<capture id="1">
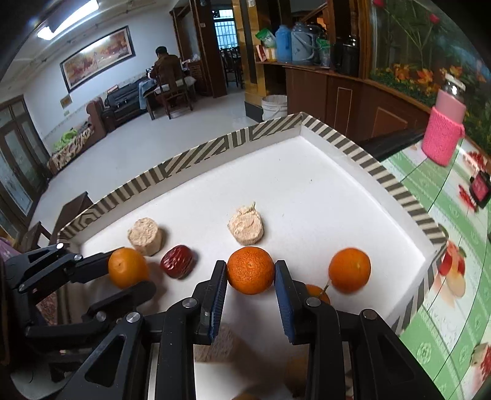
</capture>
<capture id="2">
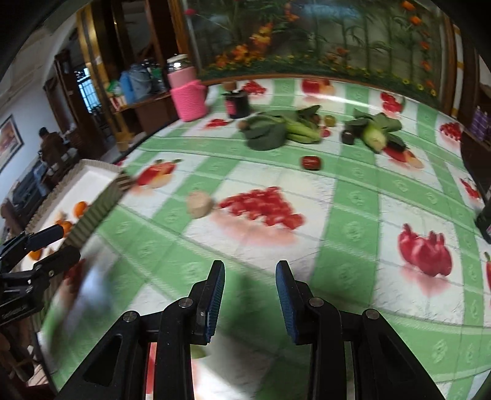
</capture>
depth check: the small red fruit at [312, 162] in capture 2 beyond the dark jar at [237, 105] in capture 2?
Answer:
no
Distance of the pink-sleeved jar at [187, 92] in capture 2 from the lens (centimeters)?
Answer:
37.2 cm
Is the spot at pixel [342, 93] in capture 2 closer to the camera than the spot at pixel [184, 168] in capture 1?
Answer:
no
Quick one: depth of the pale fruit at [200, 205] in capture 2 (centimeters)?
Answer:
19.3 cm
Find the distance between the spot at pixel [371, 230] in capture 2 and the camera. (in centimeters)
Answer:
16.2 cm
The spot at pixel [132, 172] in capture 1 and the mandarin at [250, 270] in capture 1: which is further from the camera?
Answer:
the spot at pixel [132, 172] in capture 1
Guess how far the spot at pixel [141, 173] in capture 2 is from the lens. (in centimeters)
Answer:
29.9 cm
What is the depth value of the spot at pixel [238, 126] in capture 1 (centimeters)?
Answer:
197.0 cm
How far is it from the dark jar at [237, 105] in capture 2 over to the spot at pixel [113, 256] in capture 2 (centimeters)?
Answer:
37.5 cm
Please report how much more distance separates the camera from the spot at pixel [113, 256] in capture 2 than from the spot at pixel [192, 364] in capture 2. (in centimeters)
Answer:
7.9 cm
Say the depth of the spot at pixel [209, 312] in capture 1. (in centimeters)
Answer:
7.4 cm
